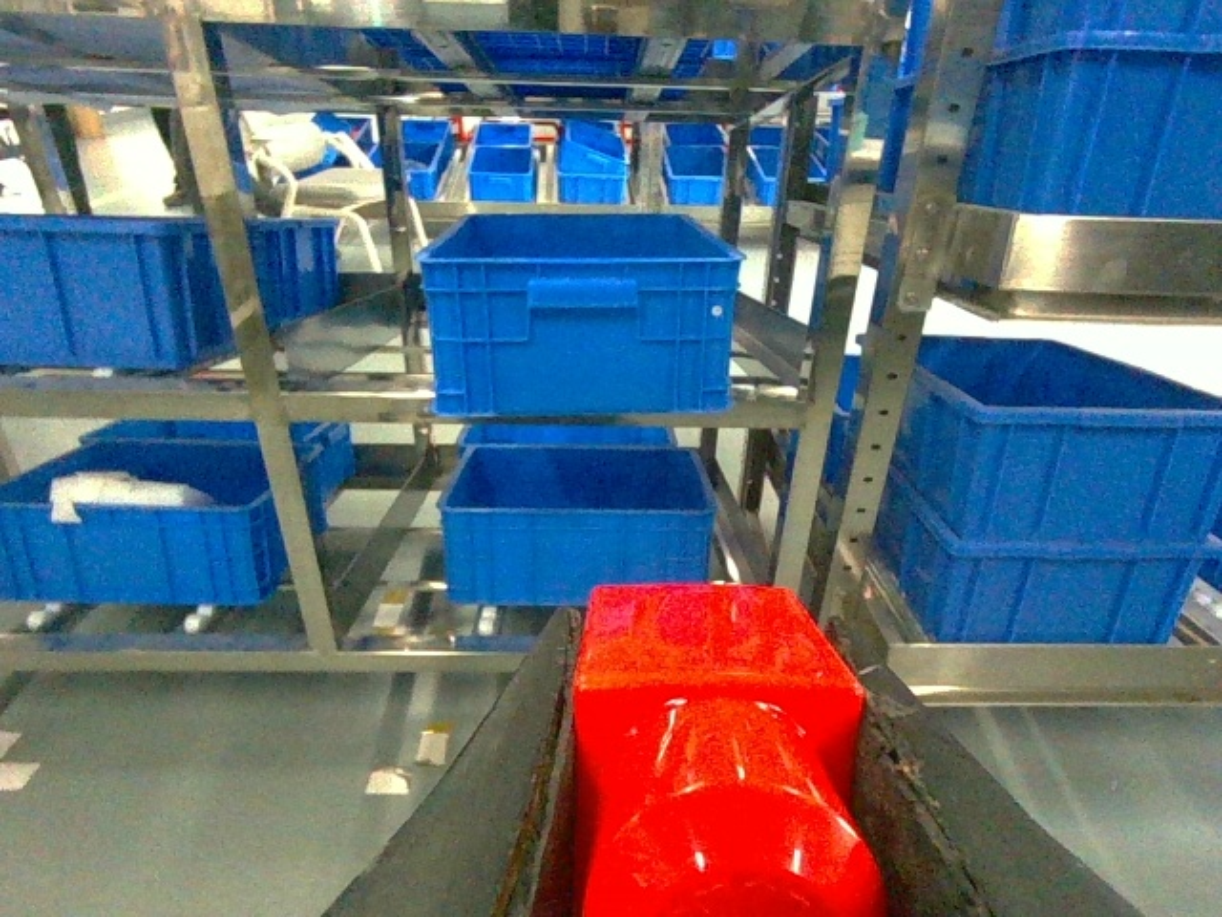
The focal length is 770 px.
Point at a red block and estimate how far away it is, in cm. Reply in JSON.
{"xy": [718, 707], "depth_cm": 7.9}
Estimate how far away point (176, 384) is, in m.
0.924
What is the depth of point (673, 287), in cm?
76.5
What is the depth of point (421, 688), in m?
1.411
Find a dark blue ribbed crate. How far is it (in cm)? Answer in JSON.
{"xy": [100, 291], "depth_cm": 90.4}
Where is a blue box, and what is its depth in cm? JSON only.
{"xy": [545, 524], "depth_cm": 115.8}
